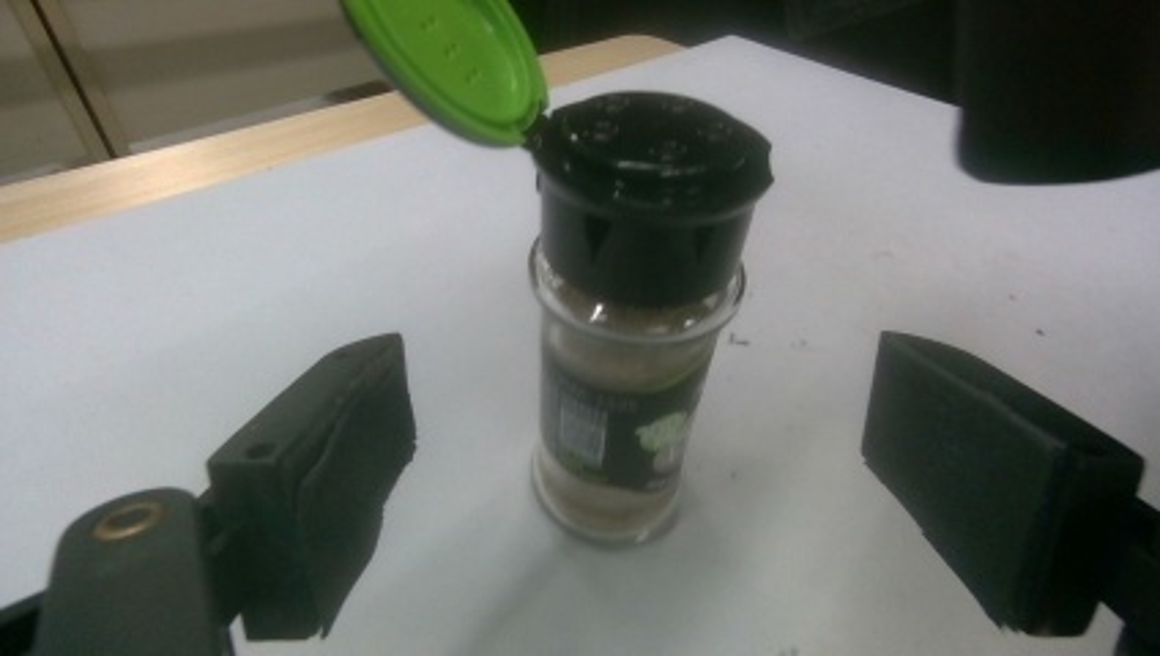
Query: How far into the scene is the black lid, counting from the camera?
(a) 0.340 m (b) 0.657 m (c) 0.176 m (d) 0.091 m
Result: d
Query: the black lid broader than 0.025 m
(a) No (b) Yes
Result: b
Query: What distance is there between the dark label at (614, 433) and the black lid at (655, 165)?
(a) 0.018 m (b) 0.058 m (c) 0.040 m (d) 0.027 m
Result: b
